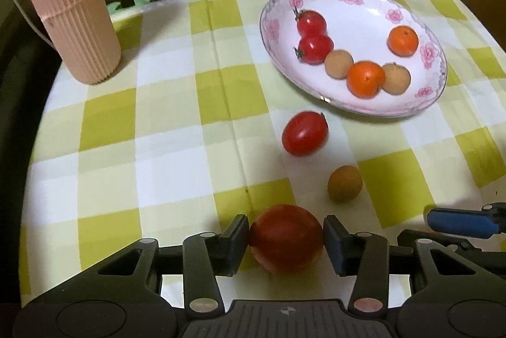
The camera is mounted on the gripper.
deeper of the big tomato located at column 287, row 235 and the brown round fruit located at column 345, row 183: brown round fruit
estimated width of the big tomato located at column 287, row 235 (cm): 3.5
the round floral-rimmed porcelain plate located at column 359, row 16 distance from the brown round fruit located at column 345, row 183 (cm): 20.1
